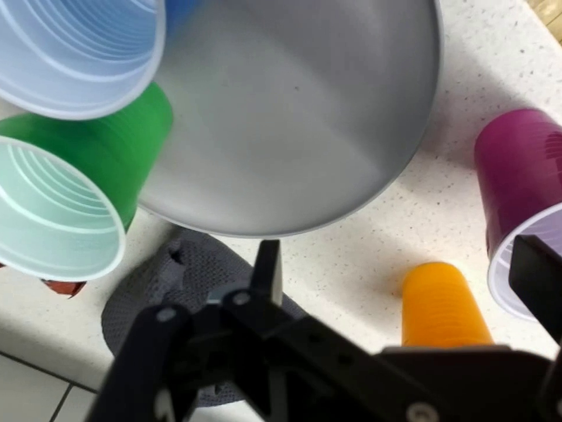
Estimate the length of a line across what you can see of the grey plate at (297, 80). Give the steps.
Actual size ≈ 17.4 cm
Opposite edges: (175, 118), (427, 118)
Size in pixels = 427 − 175 = 252 px
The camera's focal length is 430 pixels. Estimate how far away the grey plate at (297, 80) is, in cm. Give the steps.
Distance = focal length × actual size / size in pixels = 430 × 17.4 / 252 = 29.7 cm
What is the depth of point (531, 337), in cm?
43.7
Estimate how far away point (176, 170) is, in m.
0.33
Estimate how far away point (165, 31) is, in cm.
14.8
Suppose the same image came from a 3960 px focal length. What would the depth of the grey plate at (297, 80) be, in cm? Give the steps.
Distance = focal length × actual size / size in pixels = 3960 × 17.4 / 252 = 273.4 cm
